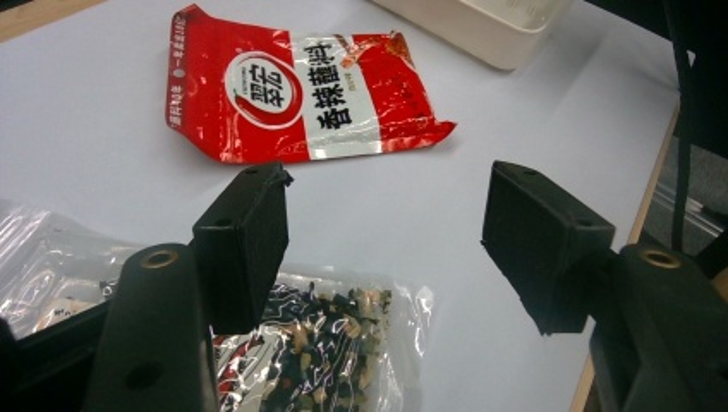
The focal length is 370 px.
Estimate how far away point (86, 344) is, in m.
0.066
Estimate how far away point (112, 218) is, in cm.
24.1
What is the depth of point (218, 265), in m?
0.078
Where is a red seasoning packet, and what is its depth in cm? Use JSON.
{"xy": [282, 96], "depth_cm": 31.3}
